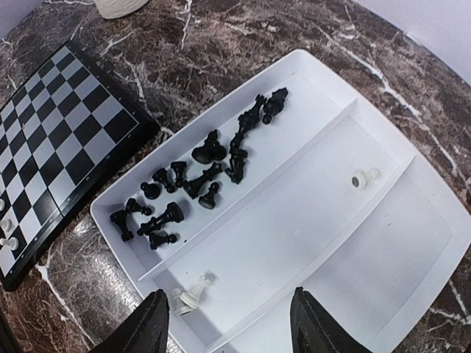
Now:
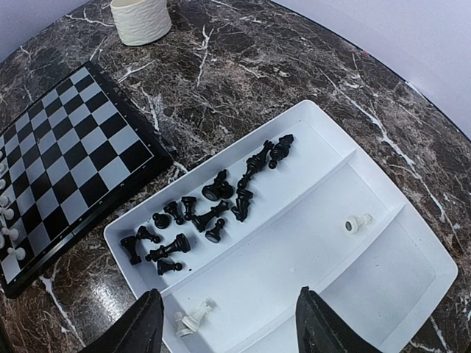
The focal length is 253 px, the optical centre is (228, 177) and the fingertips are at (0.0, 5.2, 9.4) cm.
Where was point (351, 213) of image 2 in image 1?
[357, 167]
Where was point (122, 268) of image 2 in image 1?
[113, 247]
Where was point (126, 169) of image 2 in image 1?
[111, 141]
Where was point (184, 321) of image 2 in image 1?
[182, 298]
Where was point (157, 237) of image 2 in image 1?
[147, 208]
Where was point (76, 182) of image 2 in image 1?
[62, 161]
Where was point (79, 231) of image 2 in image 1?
[68, 211]
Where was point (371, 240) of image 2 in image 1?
[380, 197]
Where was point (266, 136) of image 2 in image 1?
[258, 91]
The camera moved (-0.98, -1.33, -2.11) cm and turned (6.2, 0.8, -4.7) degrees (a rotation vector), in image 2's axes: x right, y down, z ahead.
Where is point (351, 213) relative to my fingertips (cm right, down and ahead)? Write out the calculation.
In image 1: (357, 167)
Lens distortion: too large to triangulate
Depth by eye ≈ 24.7 cm
Right of the camera ≈ 13.2 cm
Down from the camera ≈ 3.9 cm
From the fingertips = (right, down, depth) - fingertips = (13.2, 3.9, 24.7) - (0.0, 5.2, 9.4) = (13.2, -1.3, 15.3) cm
Between the fingers? no
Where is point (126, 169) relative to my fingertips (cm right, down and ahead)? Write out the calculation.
In image 1: (111, 141)
Lens distortion: too large to triangulate
Depth by eye ≈ 26.8 cm
Right of the camera ≈ -11.5 cm
Down from the camera ≈ -0.8 cm
From the fingertips = (right, down, depth) - fingertips = (-11.5, -0.8, 26.8) - (0.0, 5.2, 9.4) = (-11.5, -6.0, 17.4) cm
Between the fingers? no
